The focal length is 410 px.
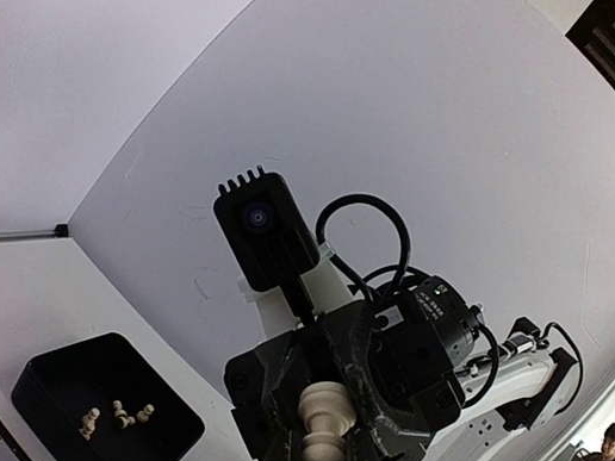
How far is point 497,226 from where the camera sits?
2.162 feet

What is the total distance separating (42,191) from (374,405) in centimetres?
69.8

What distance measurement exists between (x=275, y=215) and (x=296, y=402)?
98mm

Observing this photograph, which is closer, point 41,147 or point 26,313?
point 26,313

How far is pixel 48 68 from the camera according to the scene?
1.405 feet

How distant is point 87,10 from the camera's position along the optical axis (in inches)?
16.18

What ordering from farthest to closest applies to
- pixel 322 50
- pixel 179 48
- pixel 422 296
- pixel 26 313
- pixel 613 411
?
pixel 613 411 → pixel 322 50 → pixel 179 48 → pixel 26 313 → pixel 422 296

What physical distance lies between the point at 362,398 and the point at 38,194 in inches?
27.40

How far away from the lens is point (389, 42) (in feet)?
2.19

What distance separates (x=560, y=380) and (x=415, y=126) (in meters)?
0.47

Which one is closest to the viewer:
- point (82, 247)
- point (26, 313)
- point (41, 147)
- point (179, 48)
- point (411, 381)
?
point (411, 381)

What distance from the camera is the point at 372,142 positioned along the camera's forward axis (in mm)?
677

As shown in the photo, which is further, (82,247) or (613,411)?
(613,411)

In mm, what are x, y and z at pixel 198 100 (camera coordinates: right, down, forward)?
(-202, -240, 708)

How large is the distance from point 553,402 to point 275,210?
15.74 inches

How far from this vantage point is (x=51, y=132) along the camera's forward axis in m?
0.52

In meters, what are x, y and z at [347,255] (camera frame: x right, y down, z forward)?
(0.068, 0.042, 0.686)

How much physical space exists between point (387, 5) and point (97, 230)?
2.307 feet

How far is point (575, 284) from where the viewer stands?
2.120 feet

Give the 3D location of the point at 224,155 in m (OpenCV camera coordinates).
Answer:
(-0.147, -0.133, 0.705)

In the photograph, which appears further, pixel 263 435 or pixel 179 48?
pixel 179 48

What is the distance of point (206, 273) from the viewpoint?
0.71m

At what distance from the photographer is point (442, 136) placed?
0.67 m
